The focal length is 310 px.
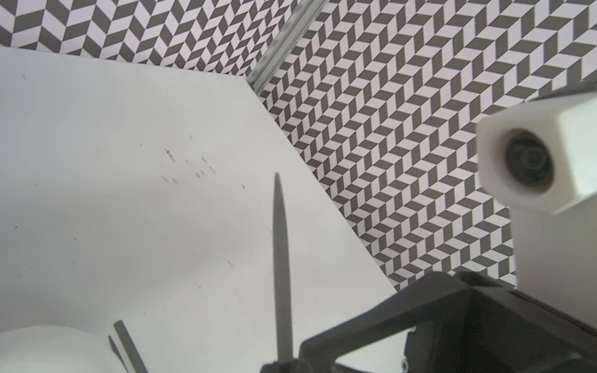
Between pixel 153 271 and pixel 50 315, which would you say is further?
pixel 153 271

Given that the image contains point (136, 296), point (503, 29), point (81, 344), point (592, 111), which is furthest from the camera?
point (503, 29)

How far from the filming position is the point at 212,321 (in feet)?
1.06

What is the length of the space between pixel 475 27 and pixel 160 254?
587 millimetres

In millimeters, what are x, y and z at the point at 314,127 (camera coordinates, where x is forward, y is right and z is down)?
(727, 35, -125)

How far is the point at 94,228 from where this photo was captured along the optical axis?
29.0 cm

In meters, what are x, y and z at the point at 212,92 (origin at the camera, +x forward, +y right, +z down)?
(0.587, -0.164, -0.166)

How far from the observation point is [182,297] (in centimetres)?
31.5

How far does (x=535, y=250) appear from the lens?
0.427ft

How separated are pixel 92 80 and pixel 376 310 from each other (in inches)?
17.28

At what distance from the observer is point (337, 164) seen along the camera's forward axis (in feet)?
2.36

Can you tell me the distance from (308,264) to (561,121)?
42.2 cm

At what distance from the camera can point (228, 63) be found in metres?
0.66

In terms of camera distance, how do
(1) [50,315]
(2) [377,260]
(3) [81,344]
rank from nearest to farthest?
(3) [81,344]
(1) [50,315]
(2) [377,260]

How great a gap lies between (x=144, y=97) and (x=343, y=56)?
1.337ft

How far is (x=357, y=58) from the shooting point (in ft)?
2.14

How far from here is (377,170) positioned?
683 mm

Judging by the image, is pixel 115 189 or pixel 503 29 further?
pixel 503 29

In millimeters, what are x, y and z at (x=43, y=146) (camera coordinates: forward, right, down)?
(301, -264, -38)

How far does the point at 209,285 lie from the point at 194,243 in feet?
0.17

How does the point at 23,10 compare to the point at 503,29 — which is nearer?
the point at 23,10

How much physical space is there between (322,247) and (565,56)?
45.8cm

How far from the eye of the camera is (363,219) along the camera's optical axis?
71.9cm
